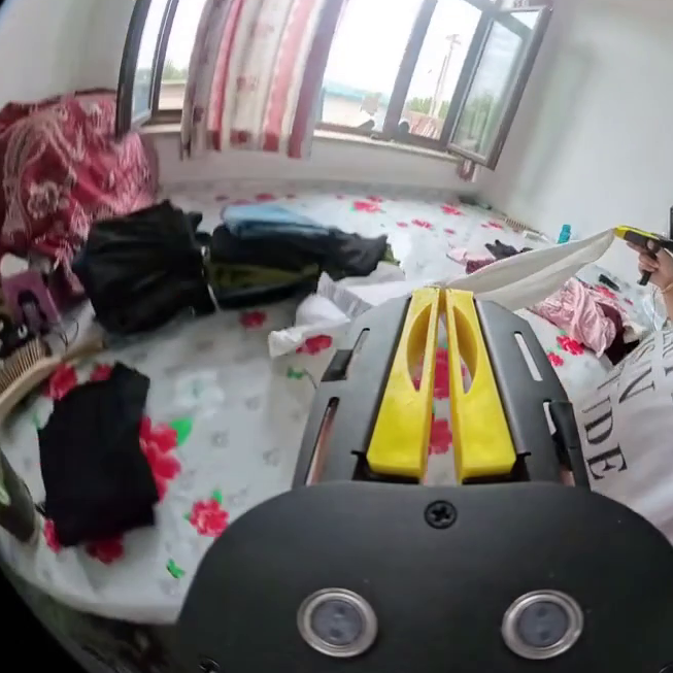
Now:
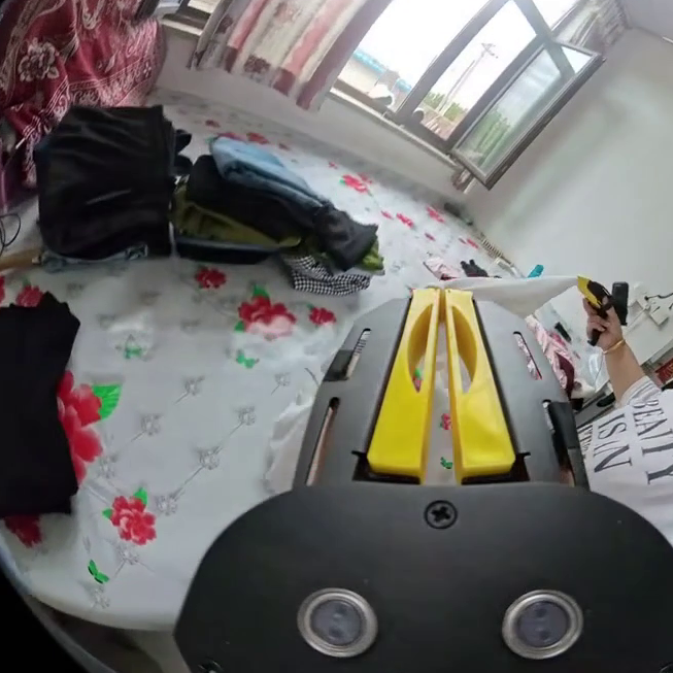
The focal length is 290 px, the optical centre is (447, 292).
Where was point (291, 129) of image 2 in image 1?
[292, 179]
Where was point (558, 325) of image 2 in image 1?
[601, 277]
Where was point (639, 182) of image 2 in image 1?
[632, 112]
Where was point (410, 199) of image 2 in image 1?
[423, 203]
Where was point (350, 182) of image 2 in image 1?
[361, 207]
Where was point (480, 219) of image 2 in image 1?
[497, 199]
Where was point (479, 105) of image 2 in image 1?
[457, 95]
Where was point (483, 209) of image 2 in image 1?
[496, 190]
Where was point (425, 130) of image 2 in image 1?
[415, 137]
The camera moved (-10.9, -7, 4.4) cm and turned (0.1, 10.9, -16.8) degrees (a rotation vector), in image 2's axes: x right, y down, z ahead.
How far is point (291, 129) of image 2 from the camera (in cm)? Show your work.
Match in image 1: (292, 179)
Lens distortion: too large to triangulate
Depth ≈ 136.5 cm
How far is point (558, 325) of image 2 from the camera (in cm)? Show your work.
Match in image 1: (601, 277)
Lens distortion: too large to triangulate
Depth ≈ 200.5 cm
